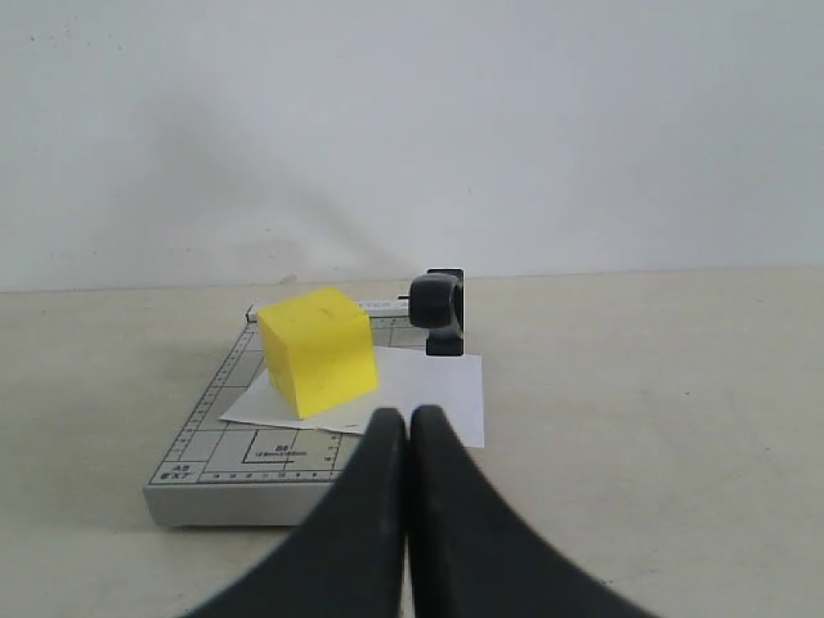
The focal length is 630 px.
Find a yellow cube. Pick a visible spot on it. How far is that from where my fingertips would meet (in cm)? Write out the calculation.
Where the fingertips would meet: pixel (407, 450), depth ~ 12.0 cm
Yellow cube: pixel (318, 346), depth ~ 42.1 cm
Forward = object depth - fingertip depth = 42.1 - 12.0 = 30.1 cm
Right of the fingertips ~ -6.0 cm
Down from the fingertips ~ 1.1 cm
Distance = sqrt(forward**2 + right**2 + down**2) = sqrt(30.1**2 + (-6.0)**2 + 1.1**2) = 30.7 cm
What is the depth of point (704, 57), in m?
0.592
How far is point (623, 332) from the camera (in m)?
0.577
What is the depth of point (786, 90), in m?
0.598
